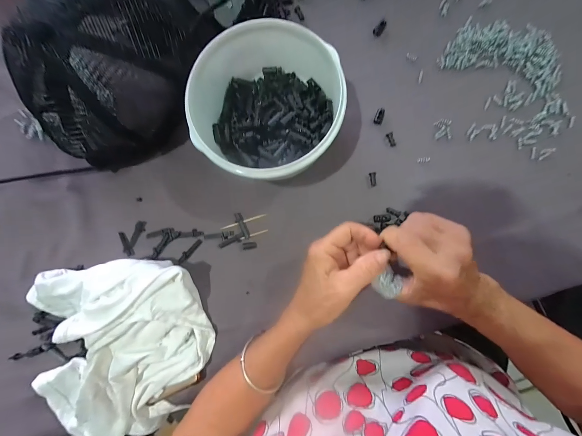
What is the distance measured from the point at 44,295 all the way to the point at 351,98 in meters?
0.441

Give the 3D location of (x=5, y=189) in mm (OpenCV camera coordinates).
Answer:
(-373, -37, 327)

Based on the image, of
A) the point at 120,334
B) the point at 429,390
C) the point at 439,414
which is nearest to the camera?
the point at 439,414

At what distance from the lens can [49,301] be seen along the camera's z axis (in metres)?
0.300

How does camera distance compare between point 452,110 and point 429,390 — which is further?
point 452,110

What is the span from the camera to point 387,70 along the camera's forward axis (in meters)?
0.321

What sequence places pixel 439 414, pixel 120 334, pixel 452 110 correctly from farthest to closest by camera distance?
pixel 452 110
pixel 120 334
pixel 439 414

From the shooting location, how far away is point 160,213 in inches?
13.15

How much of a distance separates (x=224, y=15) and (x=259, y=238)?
0.275 m

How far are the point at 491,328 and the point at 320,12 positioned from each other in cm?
41.9

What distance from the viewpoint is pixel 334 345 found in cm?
30.7

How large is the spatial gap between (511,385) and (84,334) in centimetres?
51.7

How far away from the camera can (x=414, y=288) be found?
0.233m

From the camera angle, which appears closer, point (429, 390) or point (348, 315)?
point (429, 390)

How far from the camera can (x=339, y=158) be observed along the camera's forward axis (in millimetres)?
317

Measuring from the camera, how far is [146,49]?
9.76 inches

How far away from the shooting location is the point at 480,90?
0.309 m

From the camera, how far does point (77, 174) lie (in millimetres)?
338

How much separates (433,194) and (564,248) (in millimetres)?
165

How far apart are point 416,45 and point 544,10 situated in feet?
0.505

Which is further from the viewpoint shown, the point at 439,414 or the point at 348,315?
the point at 348,315

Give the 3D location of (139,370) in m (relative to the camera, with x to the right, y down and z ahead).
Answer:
(-0.180, 0.182, 0.298)

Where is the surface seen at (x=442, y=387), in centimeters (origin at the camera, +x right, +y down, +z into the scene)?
(13.6, 15.2, 22.6)
